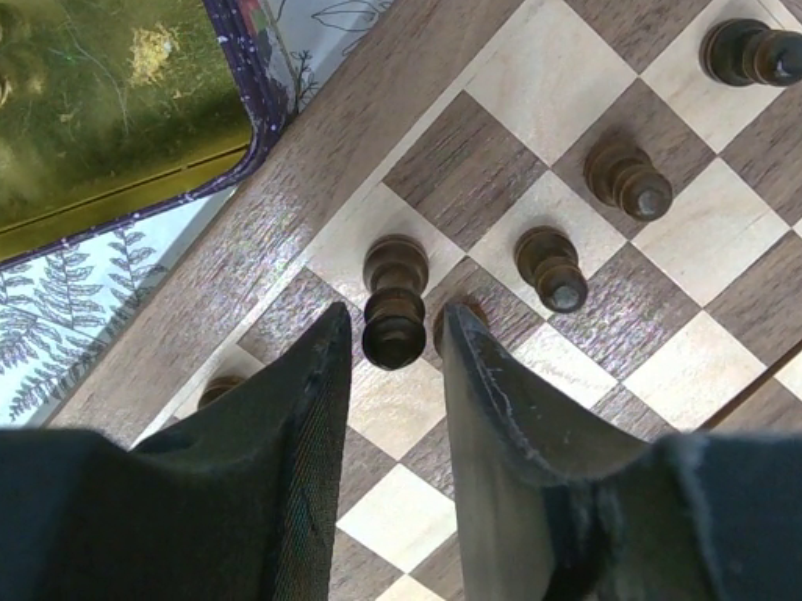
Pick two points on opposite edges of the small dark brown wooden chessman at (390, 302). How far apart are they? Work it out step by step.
Real span ≈ 1.2 cm
Edge pixels: (365, 302), (423, 304)
Span in the image = √((423 - 365)² + (304 - 302)²) = 58 px
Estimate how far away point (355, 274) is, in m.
0.180
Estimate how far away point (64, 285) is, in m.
0.207
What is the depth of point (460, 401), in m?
0.106
